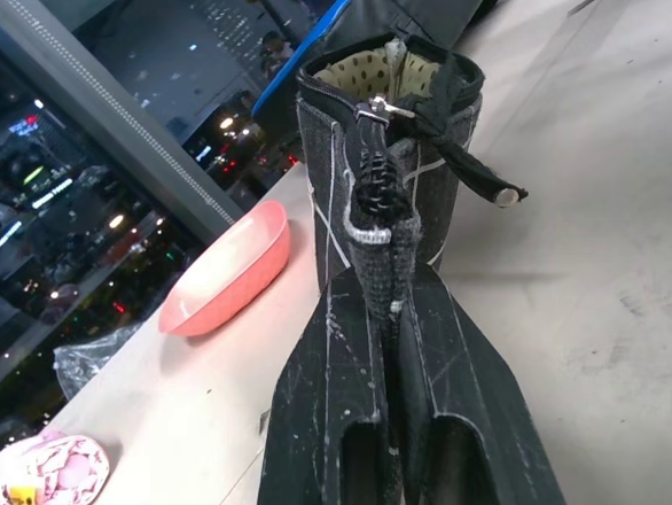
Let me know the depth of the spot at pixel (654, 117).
~19.9 centimeters
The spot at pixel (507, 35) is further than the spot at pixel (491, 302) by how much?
~24.9 centimeters
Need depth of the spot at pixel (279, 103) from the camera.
~45.0 centimeters
